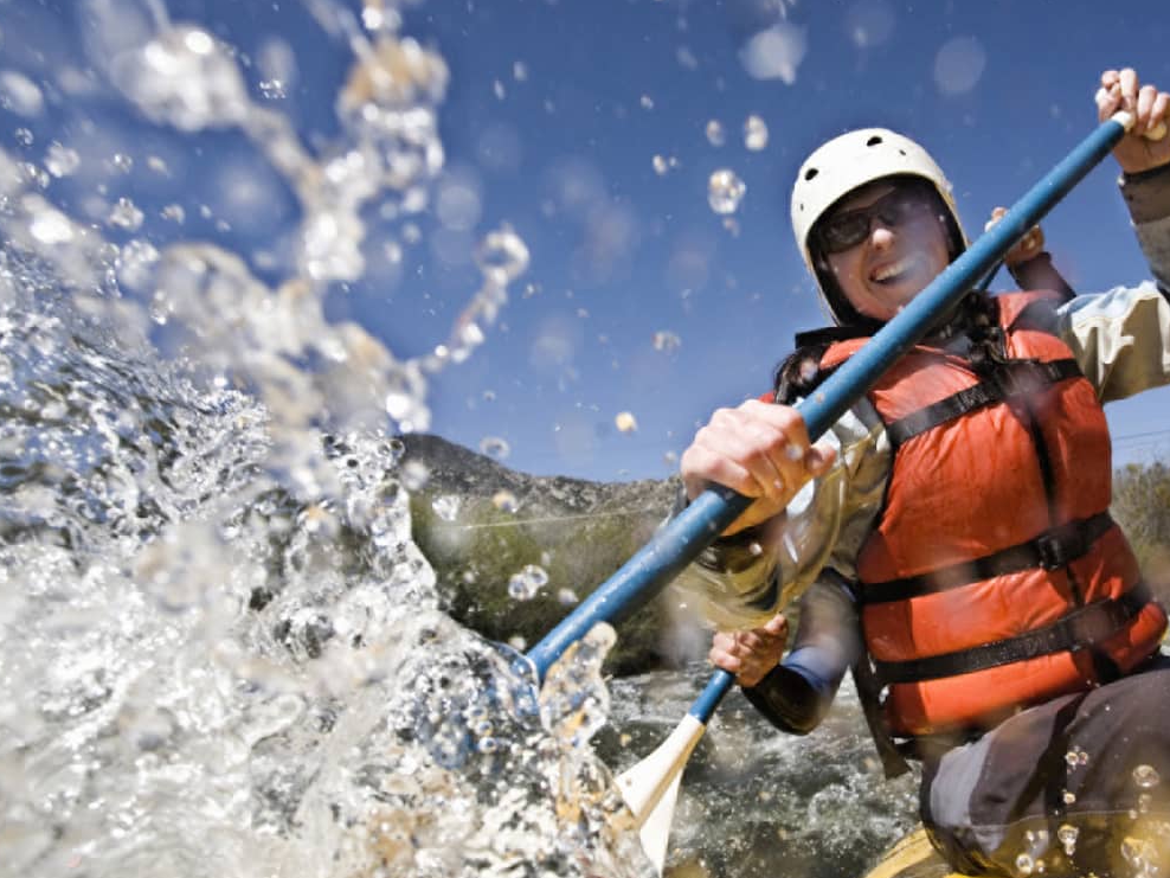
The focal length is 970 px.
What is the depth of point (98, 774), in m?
0.669
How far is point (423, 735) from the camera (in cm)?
72.8
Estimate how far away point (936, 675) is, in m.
0.937
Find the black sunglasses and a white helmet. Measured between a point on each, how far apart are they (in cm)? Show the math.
Black sunglasses: at (865, 216), depth ≈ 119.0 cm
White helmet: at (849, 177), depth ≈ 117.0 cm
Offset across the image ≈ 4.8 cm
Depth offset = 119.0 - 117.0 = 2.0 cm
Straight-line distance = √(offset across the image² + depth offset²) = √(4.8² + 2.0²) = 5.2 cm
